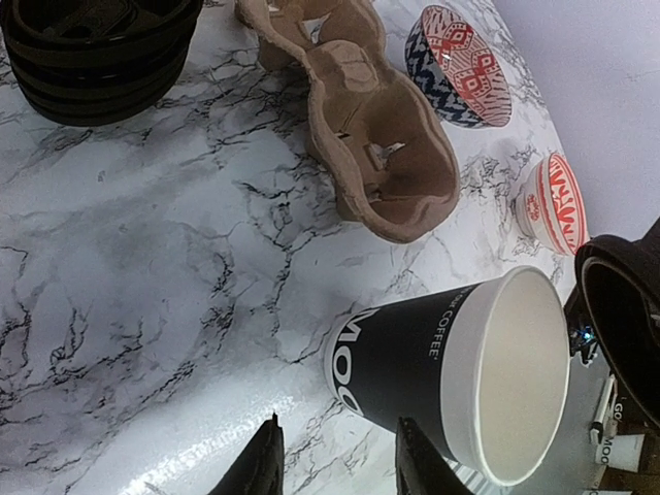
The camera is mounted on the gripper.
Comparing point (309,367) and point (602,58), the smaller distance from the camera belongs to point (309,367).
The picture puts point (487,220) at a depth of 30.8 cm.
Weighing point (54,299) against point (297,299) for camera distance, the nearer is point (54,299).
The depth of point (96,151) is 13.7 cm.
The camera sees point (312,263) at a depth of 19.7 cm.
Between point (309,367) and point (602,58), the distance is 67.6 cm.
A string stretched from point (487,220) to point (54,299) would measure 33.3 cm.
